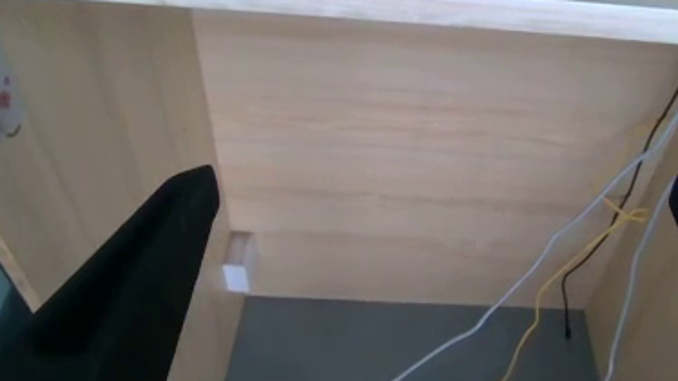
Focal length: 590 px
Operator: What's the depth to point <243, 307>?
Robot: approx. 124.6cm
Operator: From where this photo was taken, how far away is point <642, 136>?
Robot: approx. 91.3cm
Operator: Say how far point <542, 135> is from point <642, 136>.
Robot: approx. 16.1cm
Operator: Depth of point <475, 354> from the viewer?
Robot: approx. 116.4cm
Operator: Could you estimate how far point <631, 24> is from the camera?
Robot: approx. 25.6cm
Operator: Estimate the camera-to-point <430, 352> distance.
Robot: approx. 116.6cm
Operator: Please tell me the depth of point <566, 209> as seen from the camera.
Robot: approx. 103.8cm
